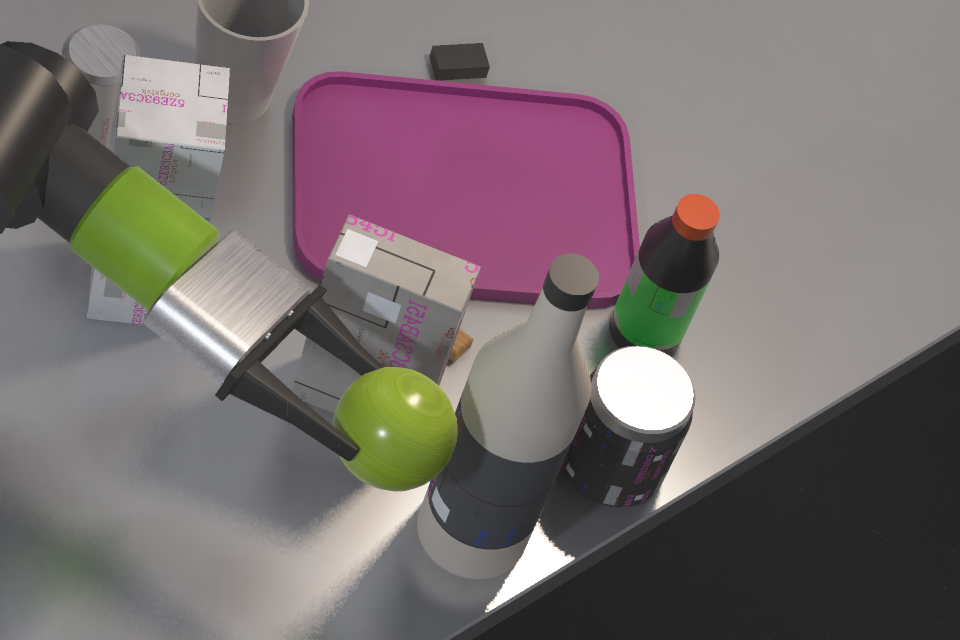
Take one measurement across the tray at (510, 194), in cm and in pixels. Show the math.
Actual span ≈ 25.3 cm
Endpoints: (293, 173), (635, 206)
Span in pixels = √((635 - 293)² + (206 - 173)²) = 344 px
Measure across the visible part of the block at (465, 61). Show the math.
Actual span ≈ 4.3 cm
Endpoints: (431, 63), (487, 60)
Span in pixels = √((487 - 431)² + (63 - 60)²) = 56 px
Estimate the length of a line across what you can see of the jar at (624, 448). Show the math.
Actual span ≈ 11.5 cm
Endpoints: (606, 505), (656, 349)
Span in pixels = √((656 - 606)² + (505 - 349)²) = 164 px
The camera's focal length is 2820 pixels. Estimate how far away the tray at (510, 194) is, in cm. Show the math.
Distance = focal length · actual span / span in pixels = 2820 · 25.3 / 344 = 207.4 cm
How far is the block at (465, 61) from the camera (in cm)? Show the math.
Distance = focal length · actual span / span in pixels = 2820 · 4.3 / 56 = 216.5 cm
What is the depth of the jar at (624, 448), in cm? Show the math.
Distance = focal length · actual span / span in pixels = 2820 · 11.5 / 164 = 197.7 cm
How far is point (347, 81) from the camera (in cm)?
209.1
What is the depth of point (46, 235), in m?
1.967
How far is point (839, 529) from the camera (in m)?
2.795
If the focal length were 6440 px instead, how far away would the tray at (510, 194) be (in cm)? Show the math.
Distance = focal length · actual span / span in pixels = 6440 · 25.3 / 344 = 473.6 cm
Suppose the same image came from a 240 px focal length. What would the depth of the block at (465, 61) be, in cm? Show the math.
Distance = focal length · actual span / span in pixels = 240 · 4.3 / 56 = 18.4 cm
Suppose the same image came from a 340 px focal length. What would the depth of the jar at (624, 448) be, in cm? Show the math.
Distance = focal length · actual span / span in pixels = 340 · 11.5 / 164 = 23.8 cm
